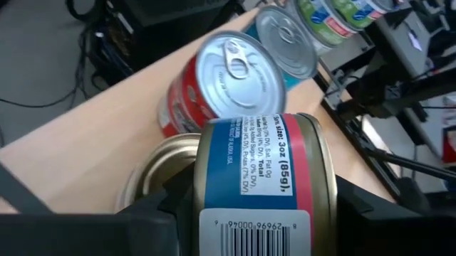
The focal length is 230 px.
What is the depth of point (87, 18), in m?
1.129
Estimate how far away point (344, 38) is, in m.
0.273
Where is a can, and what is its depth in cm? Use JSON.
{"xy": [265, 189], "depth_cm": 7.3}
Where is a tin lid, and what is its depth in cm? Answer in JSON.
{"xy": [239, 78], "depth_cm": 18.7}
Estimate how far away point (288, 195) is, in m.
0.071
